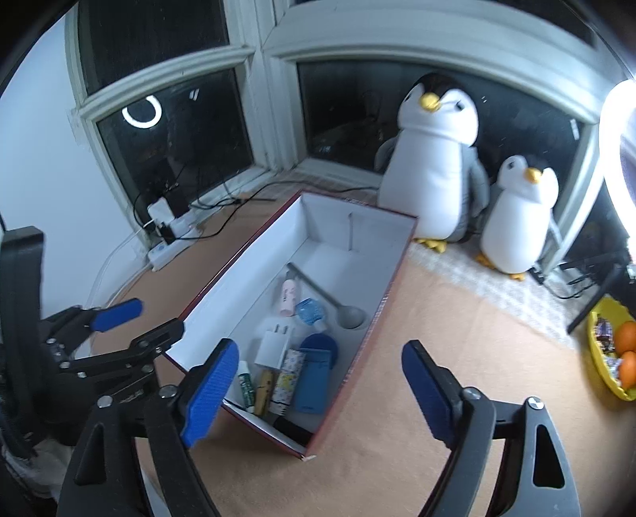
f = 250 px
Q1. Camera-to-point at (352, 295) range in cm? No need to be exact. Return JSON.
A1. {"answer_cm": 35}

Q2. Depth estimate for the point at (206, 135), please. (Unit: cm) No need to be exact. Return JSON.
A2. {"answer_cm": 48}

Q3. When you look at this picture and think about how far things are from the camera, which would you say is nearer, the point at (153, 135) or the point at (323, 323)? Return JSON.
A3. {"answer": "point at (323, 323)"}

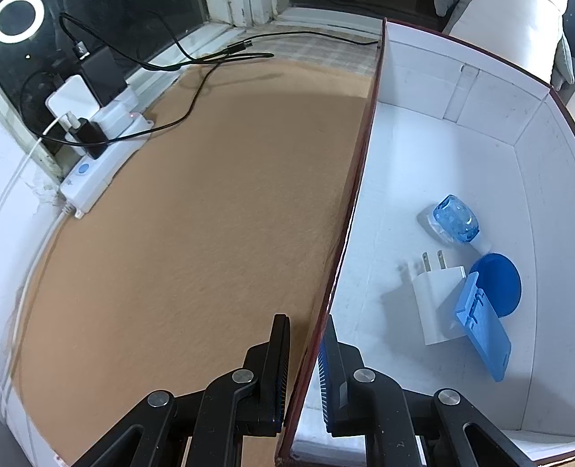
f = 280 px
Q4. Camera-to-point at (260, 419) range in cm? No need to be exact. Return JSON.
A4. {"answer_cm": 6}

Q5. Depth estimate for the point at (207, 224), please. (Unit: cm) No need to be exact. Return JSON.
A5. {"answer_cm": 21}

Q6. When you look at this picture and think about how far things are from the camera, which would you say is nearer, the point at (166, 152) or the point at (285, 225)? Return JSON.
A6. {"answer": "point at (285, 225)"}

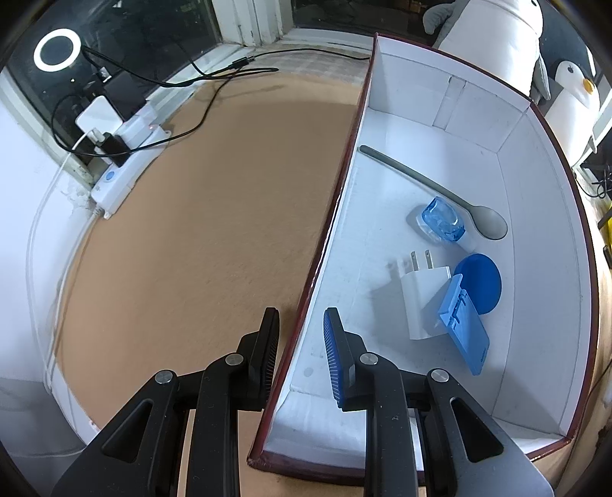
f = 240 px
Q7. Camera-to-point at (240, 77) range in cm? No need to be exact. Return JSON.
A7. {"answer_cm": 28}

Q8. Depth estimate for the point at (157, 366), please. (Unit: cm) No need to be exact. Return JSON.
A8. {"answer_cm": 15}

